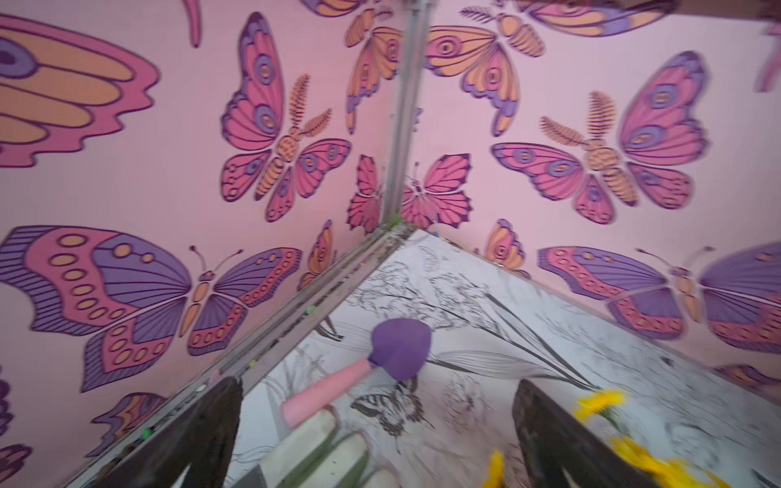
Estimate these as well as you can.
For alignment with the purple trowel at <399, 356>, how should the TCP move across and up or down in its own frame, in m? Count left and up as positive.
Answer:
-0.026, -0.195
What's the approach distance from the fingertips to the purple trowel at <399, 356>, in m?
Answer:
0.187
